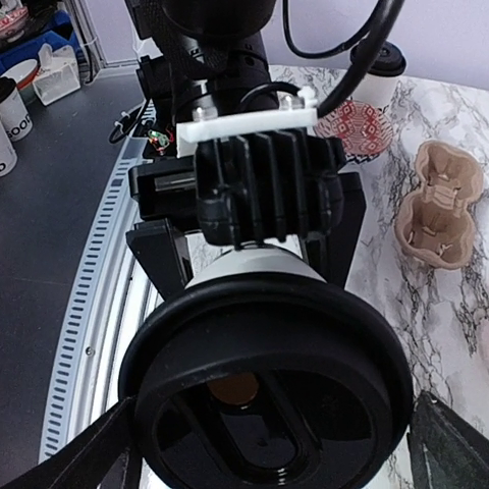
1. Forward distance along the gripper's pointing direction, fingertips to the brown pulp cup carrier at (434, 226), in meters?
0.344 meters.
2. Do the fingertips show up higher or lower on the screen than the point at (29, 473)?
Higher.
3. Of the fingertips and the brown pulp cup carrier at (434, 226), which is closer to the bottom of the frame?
The fingertips.
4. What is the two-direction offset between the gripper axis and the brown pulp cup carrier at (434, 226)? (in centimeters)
Right 21.9 centimeters; down 8.6 centimeters.
